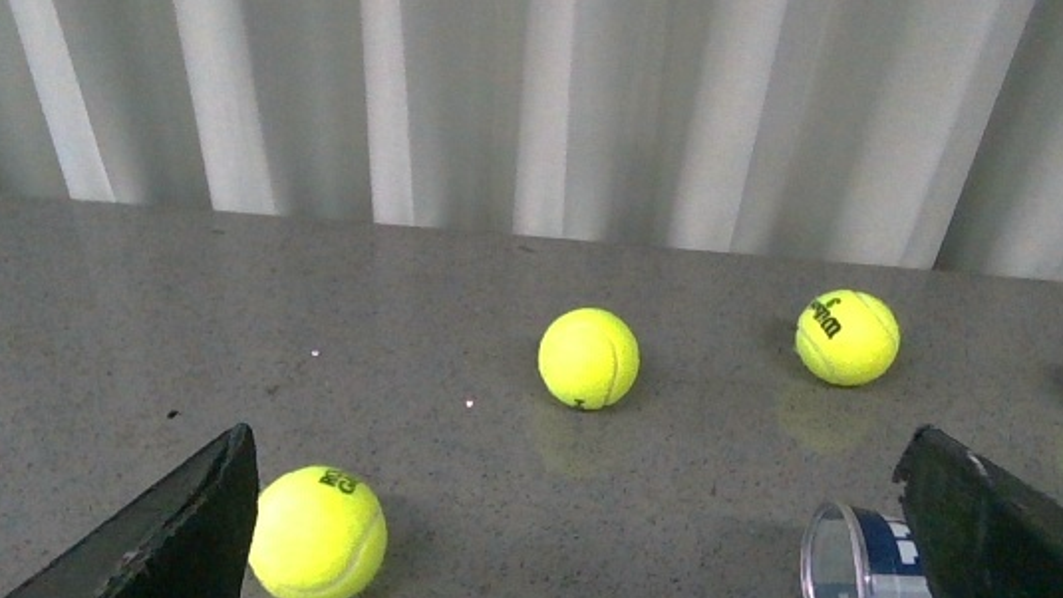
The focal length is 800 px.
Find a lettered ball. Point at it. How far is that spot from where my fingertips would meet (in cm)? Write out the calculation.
Where the fingertips would meet: pixel (571, 460), depth ~ 10.2 cm
Lettered ball: pixel (849, 332), depth ~ 53.7 cm
Ahead = object depth - fingertip depth = 53.7 - 10.2 = 43.5 cm
Right of the fingertips ~ 22.7 cm
Down from the fingertips ~ 0.5 cm
Straight-line distance = sqrt(ahead**2 + right**2 + down**2) = sqrt(43.5**2 + 22.7**2 + 0.5**2) = 49.1 cm
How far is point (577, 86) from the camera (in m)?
0.654
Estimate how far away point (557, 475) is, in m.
0.479
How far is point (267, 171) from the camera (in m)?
0.725
